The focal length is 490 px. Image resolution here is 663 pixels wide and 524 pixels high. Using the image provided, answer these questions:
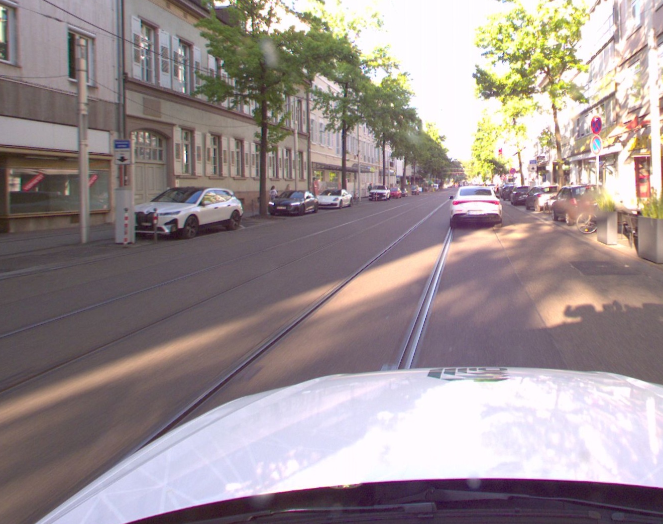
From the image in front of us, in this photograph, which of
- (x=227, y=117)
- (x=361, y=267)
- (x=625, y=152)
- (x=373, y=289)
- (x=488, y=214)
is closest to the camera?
(x=373, y=289)

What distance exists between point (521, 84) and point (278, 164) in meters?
22.5

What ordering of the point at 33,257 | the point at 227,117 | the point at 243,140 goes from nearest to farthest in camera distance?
the point at 33,257 → the point at 227,117 → the point at 243,140

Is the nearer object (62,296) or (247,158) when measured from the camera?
(62,296)

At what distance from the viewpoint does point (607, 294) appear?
19.8 ft

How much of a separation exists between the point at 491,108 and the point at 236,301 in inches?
1366

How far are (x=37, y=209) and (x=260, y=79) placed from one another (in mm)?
10508

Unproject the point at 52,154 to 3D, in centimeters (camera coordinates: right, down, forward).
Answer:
(-941, -391, 2006)

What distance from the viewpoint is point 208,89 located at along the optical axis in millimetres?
24421

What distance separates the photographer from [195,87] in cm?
2783

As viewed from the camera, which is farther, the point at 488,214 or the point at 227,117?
the point at 227,117

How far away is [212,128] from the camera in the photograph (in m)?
29.8

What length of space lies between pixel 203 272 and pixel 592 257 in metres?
7.47

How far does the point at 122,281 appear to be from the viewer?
9367 mm

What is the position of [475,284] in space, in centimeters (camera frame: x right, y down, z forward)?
(217, 36, 716)

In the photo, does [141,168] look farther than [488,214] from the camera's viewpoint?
Yes

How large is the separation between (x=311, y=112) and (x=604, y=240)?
38.5m

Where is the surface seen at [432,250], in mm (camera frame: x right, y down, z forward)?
(2335, -209, 11051)

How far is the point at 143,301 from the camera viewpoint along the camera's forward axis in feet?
25.0

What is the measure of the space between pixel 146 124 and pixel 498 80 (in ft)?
53.4

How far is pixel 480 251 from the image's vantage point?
10518 millimetres

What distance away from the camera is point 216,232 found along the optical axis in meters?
18.3

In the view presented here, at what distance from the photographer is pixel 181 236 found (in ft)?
59.3
